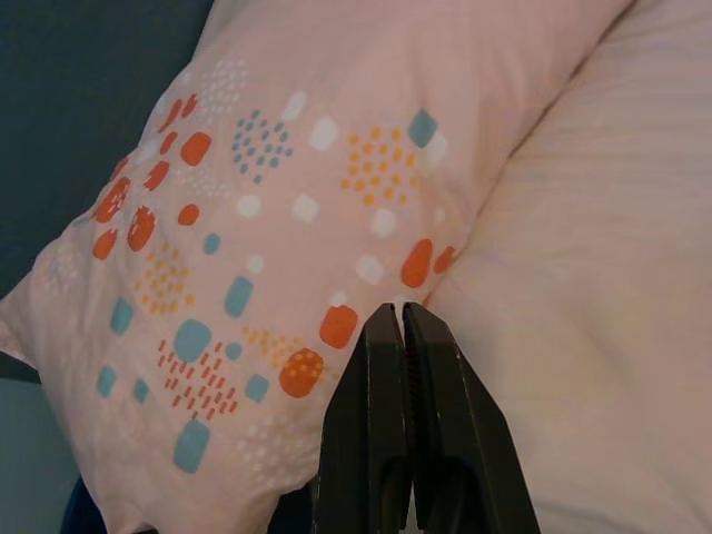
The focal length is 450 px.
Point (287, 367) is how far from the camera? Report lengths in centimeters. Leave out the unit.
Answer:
31.6
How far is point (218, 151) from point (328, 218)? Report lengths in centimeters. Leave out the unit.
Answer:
10.8
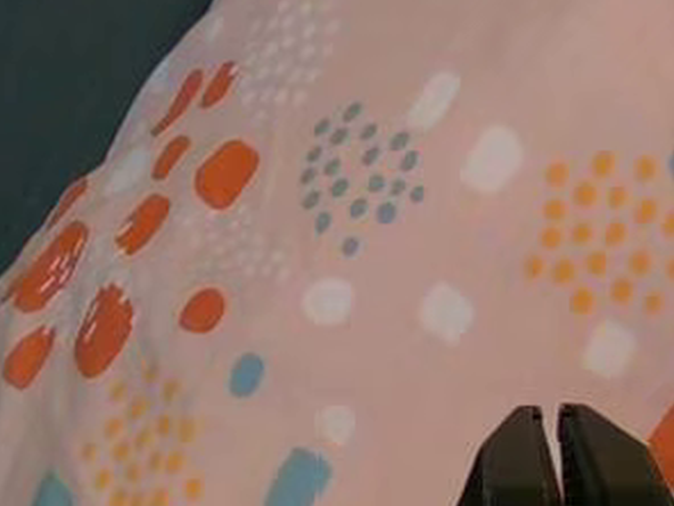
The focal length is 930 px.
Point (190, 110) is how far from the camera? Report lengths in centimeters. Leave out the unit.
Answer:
42.7
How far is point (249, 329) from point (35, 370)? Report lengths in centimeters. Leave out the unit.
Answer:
11.1
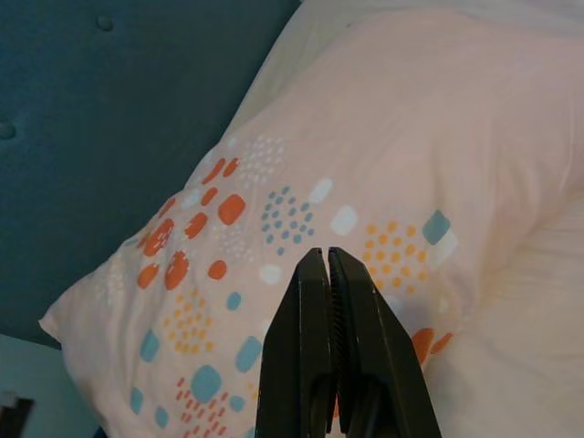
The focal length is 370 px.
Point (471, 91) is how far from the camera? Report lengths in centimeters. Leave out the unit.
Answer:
29.6
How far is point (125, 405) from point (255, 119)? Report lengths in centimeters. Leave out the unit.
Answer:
31.0
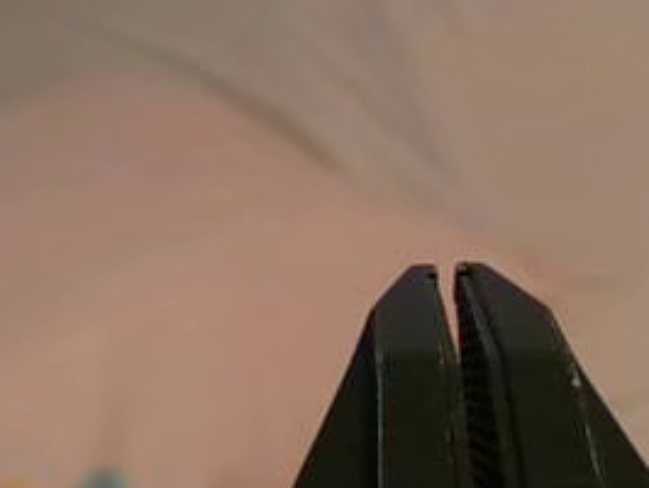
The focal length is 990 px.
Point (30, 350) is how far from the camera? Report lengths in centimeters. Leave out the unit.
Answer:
41.7
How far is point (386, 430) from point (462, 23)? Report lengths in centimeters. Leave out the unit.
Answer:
76.5
